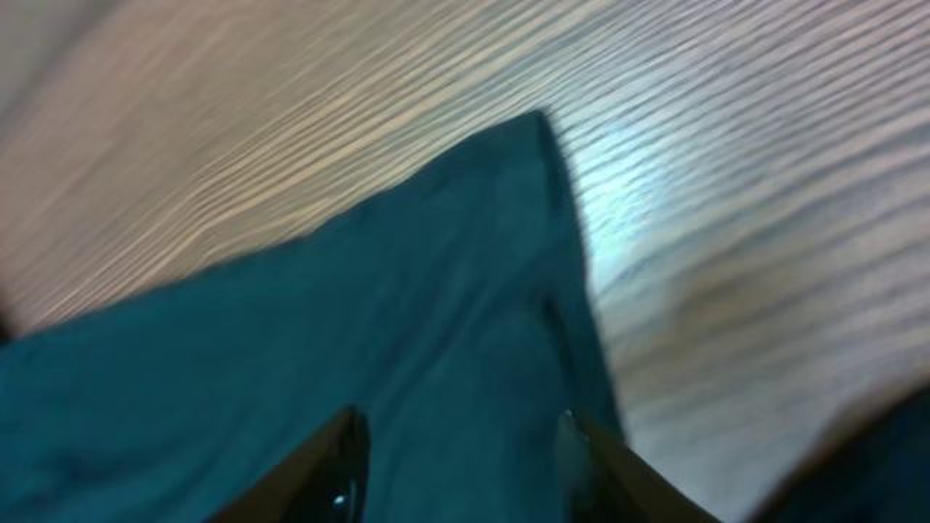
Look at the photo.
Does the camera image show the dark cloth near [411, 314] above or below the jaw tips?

In the camera image, the dark cloth near [411, 314] is above the jaw tips.

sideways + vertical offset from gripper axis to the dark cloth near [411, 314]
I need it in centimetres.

Shift 2.2 cm left and 3.7 cm down.

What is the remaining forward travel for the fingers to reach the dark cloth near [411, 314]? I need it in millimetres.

Still 106 mm.

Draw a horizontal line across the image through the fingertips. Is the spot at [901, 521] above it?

No.

